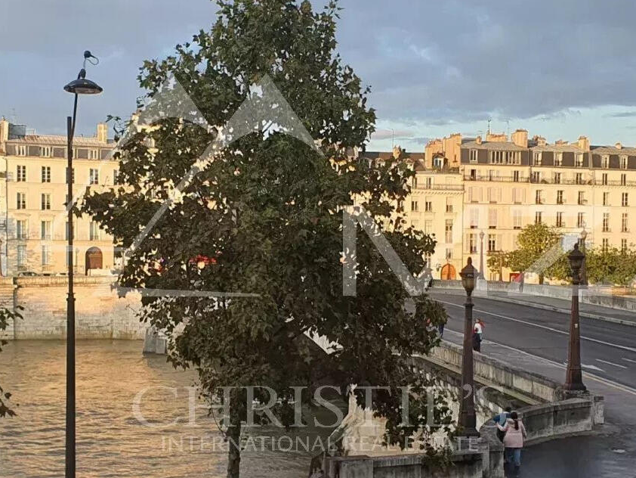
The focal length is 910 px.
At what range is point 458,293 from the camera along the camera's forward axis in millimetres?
74491

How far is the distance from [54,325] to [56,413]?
1342 inches

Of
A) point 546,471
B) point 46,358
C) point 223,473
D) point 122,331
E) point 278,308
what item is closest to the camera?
point 278,308

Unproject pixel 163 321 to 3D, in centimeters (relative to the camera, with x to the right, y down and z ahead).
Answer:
(-201, 107, 1189)

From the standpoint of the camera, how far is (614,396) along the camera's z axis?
28.7 m

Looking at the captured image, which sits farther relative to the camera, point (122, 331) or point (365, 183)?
point (122, 331)

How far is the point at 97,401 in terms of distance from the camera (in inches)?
1827

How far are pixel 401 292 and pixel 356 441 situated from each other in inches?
963

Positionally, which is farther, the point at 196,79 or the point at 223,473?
the point at 223,473

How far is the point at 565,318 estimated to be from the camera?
54960 millimetres

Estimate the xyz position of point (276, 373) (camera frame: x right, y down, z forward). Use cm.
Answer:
(-53, 172, 1170)

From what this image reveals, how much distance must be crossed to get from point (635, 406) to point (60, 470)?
1990cm

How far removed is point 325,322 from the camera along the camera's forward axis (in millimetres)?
11929

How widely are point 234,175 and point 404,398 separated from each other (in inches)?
165

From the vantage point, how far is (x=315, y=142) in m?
12.0

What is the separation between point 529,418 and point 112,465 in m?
17.4

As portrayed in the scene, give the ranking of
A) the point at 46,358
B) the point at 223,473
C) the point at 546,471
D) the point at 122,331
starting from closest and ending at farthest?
the point at 546,471 → the point at 223,473 → the point at 46,358 → the point at 122,331

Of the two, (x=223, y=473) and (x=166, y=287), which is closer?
(x=166, y=287)

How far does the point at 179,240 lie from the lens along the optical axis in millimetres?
11823

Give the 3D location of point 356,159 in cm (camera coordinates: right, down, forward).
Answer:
(50, -104, 1211)

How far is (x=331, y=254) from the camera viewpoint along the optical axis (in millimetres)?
11326

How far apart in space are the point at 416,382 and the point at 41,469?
23682 millimetres

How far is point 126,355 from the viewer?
67051 mm
